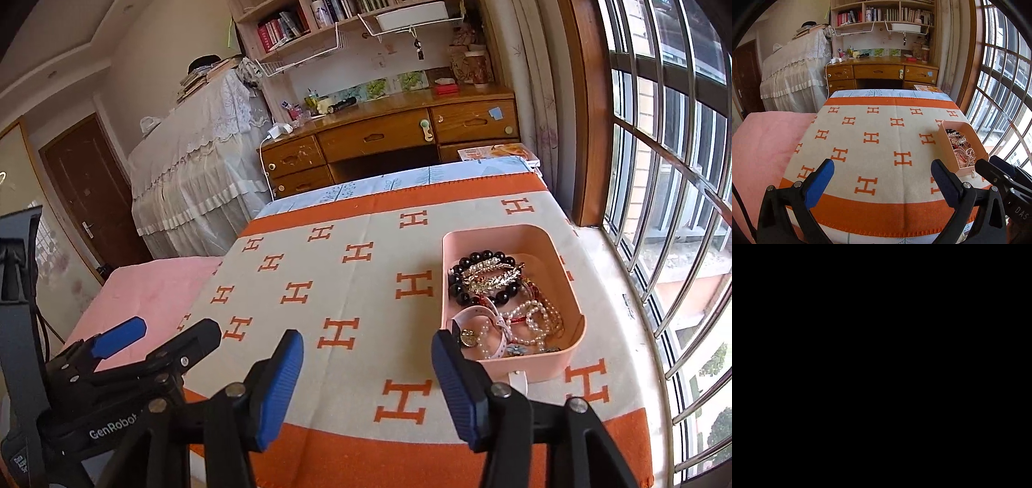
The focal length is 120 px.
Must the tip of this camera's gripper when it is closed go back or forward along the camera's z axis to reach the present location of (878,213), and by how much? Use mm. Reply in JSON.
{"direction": "forward", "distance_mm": 58}

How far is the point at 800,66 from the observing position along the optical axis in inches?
37.20

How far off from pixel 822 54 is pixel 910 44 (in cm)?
108.9

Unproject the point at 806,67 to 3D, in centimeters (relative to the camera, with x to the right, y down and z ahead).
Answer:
(-81.6, -65.5, 94.1)

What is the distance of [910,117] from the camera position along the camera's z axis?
418mm

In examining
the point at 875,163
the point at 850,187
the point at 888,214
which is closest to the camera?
the point at 888,214

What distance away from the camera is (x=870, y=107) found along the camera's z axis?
47.0 cm

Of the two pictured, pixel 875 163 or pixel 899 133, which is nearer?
pixel 875 163

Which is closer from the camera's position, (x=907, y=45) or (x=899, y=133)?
(x=899, y=133)

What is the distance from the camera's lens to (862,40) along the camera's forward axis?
120.0 centimetres

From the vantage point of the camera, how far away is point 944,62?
2.716 ft

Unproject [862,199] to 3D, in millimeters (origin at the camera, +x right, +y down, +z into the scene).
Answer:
(-40, 154, 211)

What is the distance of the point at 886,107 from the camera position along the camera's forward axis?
46.5 cm

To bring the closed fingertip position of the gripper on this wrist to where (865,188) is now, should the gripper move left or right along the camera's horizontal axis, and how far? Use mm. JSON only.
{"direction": "left", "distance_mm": 36}

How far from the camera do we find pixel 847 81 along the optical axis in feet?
3.603

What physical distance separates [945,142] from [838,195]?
0.306 m

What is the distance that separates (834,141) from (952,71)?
43.66 inches

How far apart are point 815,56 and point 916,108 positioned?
125.5 cm

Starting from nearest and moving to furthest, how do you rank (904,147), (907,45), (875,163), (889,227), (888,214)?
(889,227), (888,214), (875,163), (904,147), (907,45)

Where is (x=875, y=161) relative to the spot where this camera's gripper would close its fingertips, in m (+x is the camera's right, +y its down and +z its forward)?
(-0.015, 0.052, 0.155)

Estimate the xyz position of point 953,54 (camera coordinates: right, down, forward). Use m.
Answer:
(0.650, -0.653, 0.726)

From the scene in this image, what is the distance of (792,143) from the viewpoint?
0.493m

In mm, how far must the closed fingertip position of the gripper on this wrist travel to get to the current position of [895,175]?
151

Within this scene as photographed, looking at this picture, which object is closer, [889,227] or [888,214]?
[889,227]

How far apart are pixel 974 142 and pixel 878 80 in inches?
41.83

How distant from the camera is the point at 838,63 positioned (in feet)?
3.323

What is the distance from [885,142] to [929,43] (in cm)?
138.7
